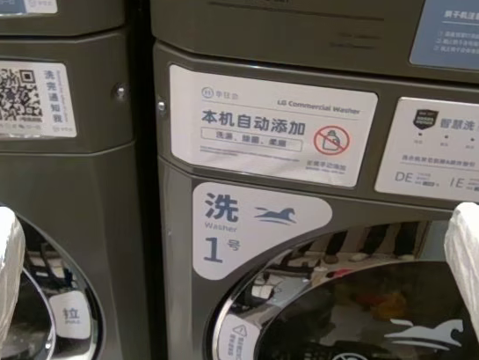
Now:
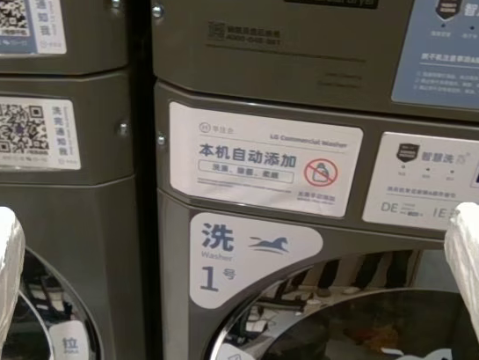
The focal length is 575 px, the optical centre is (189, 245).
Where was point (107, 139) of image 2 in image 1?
[104, 105]
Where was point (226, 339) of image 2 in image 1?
[230, 308]
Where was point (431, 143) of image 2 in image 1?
[450, 109]
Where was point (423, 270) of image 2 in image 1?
[431, 240]
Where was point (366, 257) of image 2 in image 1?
[376, 226]
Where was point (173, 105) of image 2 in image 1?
[174, 68]
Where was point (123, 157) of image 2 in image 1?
[121, 123]
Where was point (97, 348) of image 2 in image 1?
[99, 317]
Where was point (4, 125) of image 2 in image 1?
out of view
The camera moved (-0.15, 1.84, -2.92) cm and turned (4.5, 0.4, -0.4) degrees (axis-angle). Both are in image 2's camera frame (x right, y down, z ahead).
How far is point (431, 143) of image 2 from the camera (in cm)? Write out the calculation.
Match in image 1: (450, 109)
Lens distortion: small
Without the rotation = (450, 109) rotated by (-4.5, -0.4, 0.4) degrees = (442, 158)
Disparity in y = 158 − 143 = 15 px
Pixels from centre = 158 − 245 = -87 px
Depth = (focal length × move down − pixels from centre × move ahead) ÷ disparity = (575 × 1.84 − (-87) × (-2.92)) ÷ 15 = (1058 − 254.04) ÷ 15 = 803.96 ÷ 15 = 53.6 cm
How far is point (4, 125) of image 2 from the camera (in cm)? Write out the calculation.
Match in image 1: out of view, so can't triangulate
Depth ≈ 62.5 cm
